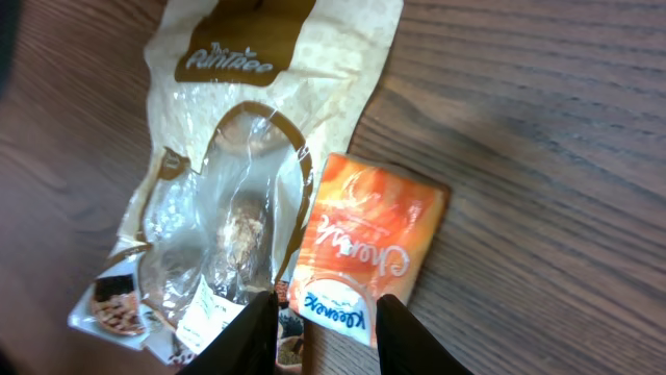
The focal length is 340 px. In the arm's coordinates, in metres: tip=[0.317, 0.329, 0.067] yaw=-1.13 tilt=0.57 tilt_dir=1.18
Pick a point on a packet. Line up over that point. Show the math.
Packet: at (378, 209)
Spot straight below the gripper: (377, 268)
Gap right in the image ≈ -0.001 m
Gap up in the image ≈ 0.025 m
Image right, in the arm's axes = (cos(yaw), sin(yaw)) = (cos(-1.13), sin(-1.13)) = (0.427, -0.904)
Image up, in the arm's axes = (-sin(yaw), cos(yaw)) = (0.904, 0.427)
Move = gap right · image right + gap up · image up = -0.001 · (0.427, -0.904) + 0.025 · (0.904, 0.427) = (0.022, 0.012) m
Target = tip + move = (0.317, 0.329) + (0.022, 0.012) = (0.339, 0.341) m
Length of the move = √(0.022² + 0.012²) = 0.025 m
Lined up to begin with (within 0.02 m)? 0.025 ≥ 0.02, so no
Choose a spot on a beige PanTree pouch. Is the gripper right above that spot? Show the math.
Beige PanTree pouch: at (266, 66)
Spot straight below the gripper: (377, 268)
Gap right in the image ≈ -0.056 m
Gap up in the image ≈ 0.092 m
Image right, in the arm's axes = (cos(yaw), sin(yaw)) = (cos(-1.13), sin(-1.13)) = (0.427, -0.904)
Image up, in the arm's axes = (-sin(yaw), cos(yaw)) = (0.904, 0.427)
Move = gap right · image right + gap up · image up = -0.056 · (0.427, -0.904) + 0.092 · (0.904, 0.427) = (0.059, 0.090) m
Target = tip + move = (0.317, 0.329) + (0.059, 0.090) = (0.376, 0.419) m
Length of the move = √(0.059² + 0.090²) = 0.108 m
Lined up (within 0.02 m)? 0.108 ≥ 0.02, so no
